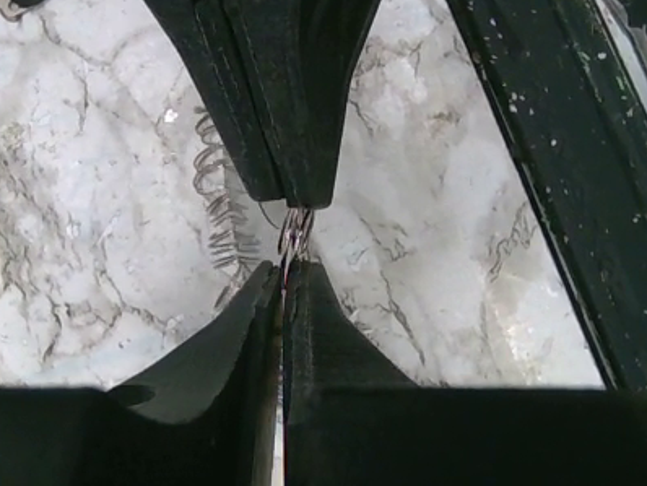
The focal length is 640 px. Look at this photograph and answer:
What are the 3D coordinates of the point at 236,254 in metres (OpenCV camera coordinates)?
(-0.042, 0.005, 0.309)

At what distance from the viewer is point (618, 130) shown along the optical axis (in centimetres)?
31.0

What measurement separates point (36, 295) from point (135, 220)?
0.060 meters

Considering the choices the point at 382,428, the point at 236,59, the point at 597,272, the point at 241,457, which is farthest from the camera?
the point at 597,272

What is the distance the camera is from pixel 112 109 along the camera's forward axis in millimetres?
315

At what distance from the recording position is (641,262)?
30.5cm

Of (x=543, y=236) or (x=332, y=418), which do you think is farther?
(x=543, y=236)

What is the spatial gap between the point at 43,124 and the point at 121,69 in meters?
0.048

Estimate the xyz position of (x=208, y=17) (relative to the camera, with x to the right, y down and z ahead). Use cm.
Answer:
(-1.9, -3.7, 10.1)

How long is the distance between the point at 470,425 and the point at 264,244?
27.8 cm

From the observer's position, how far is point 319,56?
0.380 feet

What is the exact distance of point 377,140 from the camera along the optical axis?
1.022 ft

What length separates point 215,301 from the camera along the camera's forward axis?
0.307m

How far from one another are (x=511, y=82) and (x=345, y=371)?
26.4 centimetres

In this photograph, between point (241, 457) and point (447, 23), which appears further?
point (447, 23)

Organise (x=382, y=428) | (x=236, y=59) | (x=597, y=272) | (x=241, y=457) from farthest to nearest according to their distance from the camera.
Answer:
(x=597, y=272) → (x=236, y=59) → (x=241, y=457) → (x=382, y=428)

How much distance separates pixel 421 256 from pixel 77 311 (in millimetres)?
168

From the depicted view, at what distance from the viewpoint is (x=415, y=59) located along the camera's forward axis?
31.5 centimetres

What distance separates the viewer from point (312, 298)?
12.0 cm

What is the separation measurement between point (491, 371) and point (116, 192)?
200mm

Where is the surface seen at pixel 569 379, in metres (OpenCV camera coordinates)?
(0.115, 0.063, 0.302)

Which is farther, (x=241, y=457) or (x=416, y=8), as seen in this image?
(x=416, y=8)

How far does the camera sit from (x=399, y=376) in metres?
0.088
